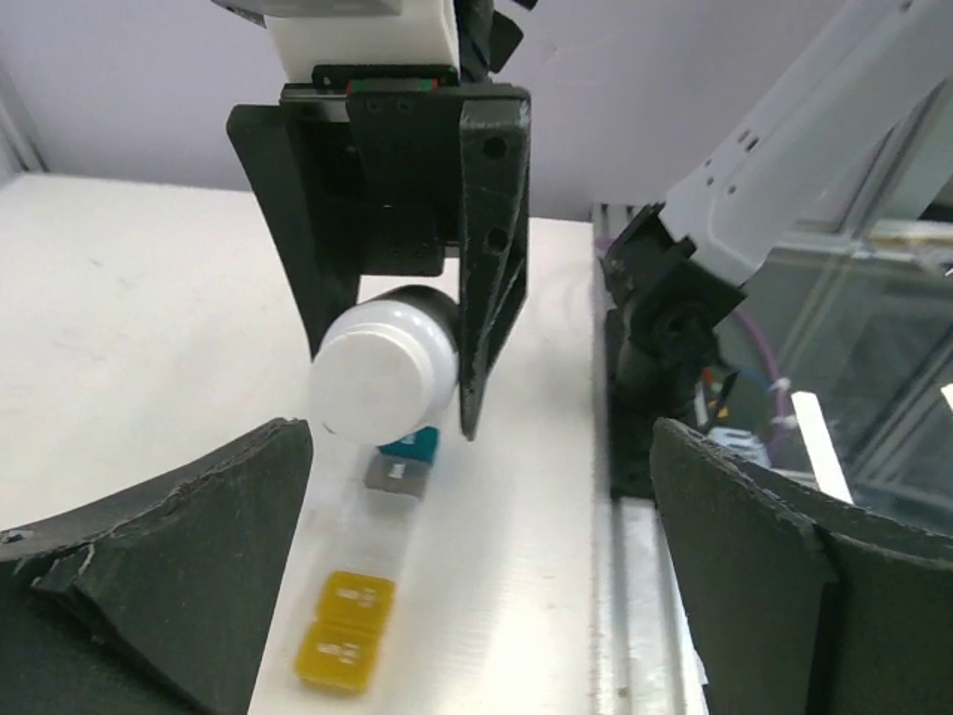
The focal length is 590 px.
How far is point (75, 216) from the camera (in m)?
0.642
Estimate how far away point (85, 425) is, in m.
0.432
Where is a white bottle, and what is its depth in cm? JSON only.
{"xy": [383, 391], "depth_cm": 18.6}
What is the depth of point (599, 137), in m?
0.639
